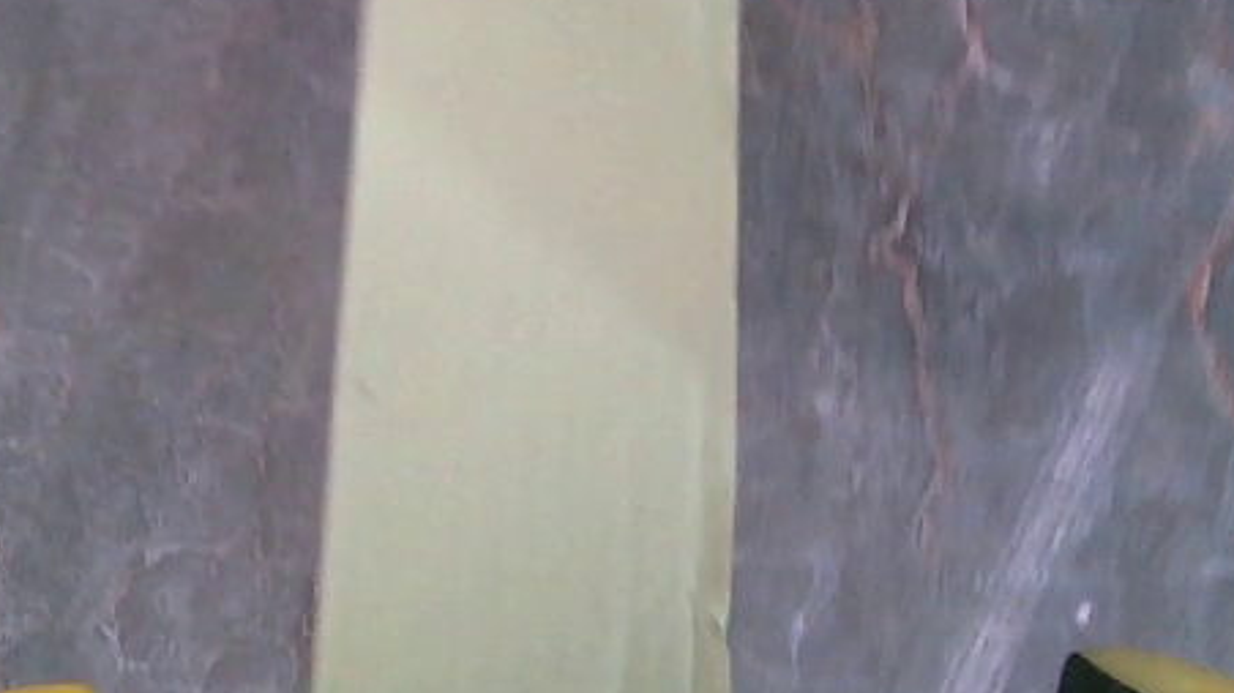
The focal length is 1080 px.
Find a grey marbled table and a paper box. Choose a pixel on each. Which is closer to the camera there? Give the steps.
Grey marbled table: pixel (31, 64), depth ≈ 21.9 cm
Paper box: pixel (533, 339), depth ≈ 10.9 cm
Depths: 10.9 < 21.9
Answer: paper box
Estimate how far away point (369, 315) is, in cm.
10.8
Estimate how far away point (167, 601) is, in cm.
20.1
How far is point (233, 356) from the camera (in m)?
0.21
